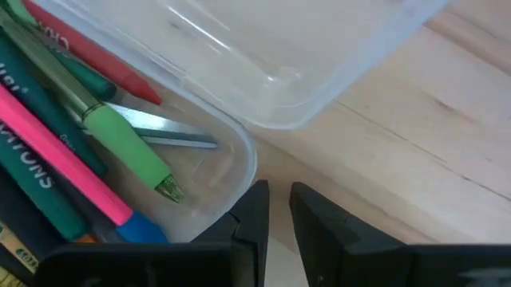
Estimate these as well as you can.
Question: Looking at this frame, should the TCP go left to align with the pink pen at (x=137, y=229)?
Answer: yes

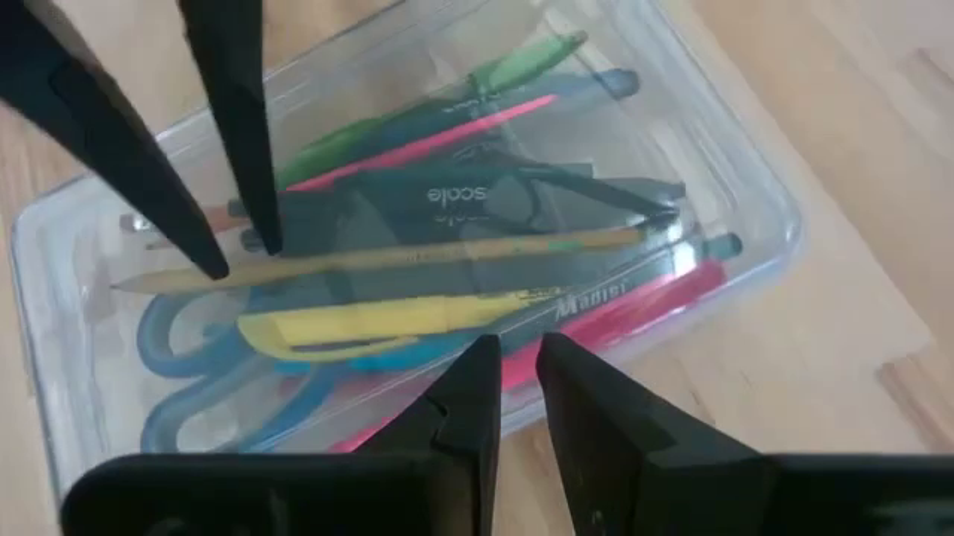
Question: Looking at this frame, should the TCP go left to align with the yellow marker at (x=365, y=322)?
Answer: yes

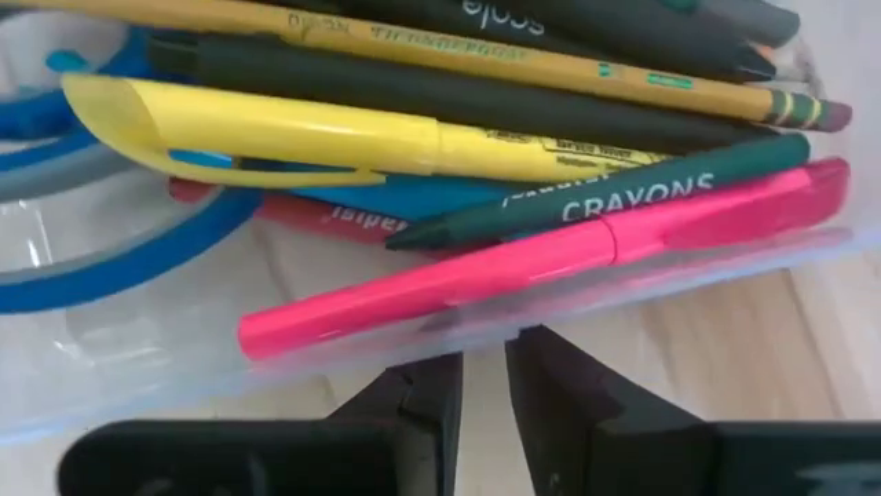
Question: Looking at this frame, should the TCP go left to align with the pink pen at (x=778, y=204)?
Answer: no

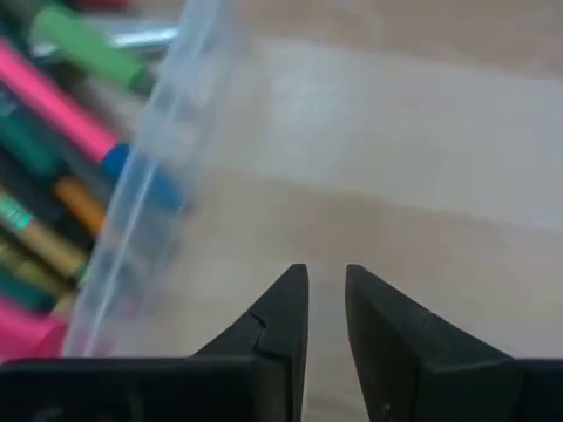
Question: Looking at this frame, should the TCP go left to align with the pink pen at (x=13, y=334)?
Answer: yes

